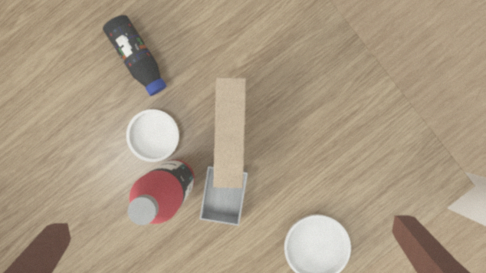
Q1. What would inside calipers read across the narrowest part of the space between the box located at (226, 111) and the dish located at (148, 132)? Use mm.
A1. 70

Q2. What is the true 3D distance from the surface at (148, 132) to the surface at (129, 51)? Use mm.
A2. 127

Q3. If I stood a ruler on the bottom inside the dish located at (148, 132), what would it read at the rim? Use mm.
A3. 12

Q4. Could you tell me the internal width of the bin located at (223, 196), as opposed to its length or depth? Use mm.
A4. 55

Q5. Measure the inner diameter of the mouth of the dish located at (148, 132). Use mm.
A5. 72

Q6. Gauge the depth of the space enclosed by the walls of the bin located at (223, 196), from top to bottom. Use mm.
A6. 39

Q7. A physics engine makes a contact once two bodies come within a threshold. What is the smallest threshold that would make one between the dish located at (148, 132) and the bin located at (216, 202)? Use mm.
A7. 58

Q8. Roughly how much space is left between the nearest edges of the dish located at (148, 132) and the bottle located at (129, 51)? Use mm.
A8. 21

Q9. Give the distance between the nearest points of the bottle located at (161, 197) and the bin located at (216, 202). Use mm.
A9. 20

